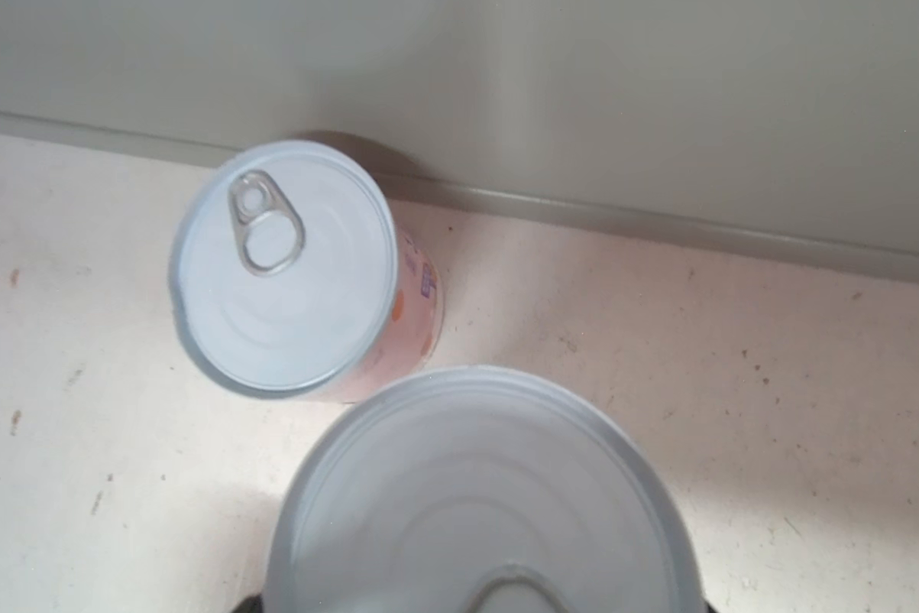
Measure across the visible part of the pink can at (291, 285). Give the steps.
Real size ≈ 7.4 cm
Edges: (189, 356), (393, 216)
Size in pixels = √((393 − 189)² + (356 − 216)²) = 247 px
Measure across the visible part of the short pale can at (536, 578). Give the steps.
Real size ≈ 7.2 cm
Edges: (266, 578), (698, 578)
Size in pixels = 698 − 266 = 432 px
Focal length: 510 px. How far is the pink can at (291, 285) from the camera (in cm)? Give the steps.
Distance from the camera = focal length × real size / size in pixels = 510 × 7.4 / 247 = 15.3 cm
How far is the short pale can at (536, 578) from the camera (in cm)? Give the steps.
Distance from the camera = focal length × real size / size in pixels = 510 × 7.2 / 432 = 8.5 cm
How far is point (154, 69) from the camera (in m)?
0.159
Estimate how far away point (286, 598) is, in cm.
8.7
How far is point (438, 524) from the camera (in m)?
0.089
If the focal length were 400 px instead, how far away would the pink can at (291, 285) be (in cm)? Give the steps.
Distance from the camera = focal length × real size / size in pixels = 400 × 7.4 / 247 = 12.0 cm
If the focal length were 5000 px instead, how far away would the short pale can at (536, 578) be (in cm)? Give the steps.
Distance from the camera = focal length × real size / size in pixels = 5000 × 7.2 / 432 = 83.3 cm
